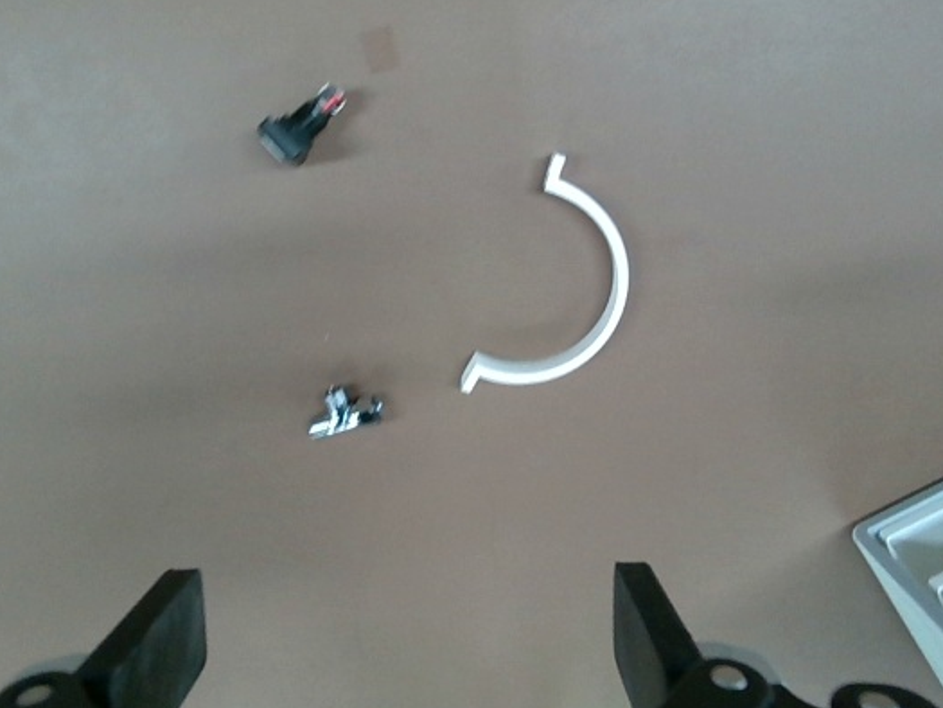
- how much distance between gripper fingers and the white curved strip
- 15.3 inches
